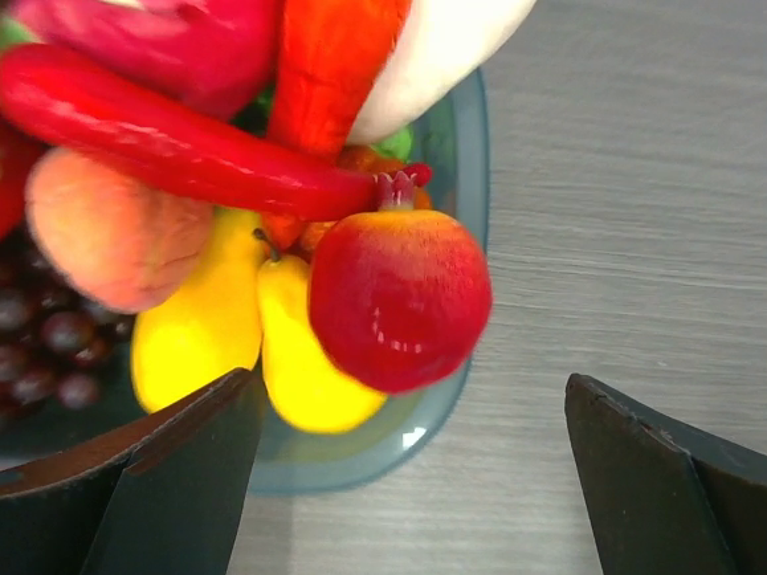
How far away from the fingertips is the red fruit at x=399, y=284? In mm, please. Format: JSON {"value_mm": 43}
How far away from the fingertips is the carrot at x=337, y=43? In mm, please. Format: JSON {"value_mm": 114}
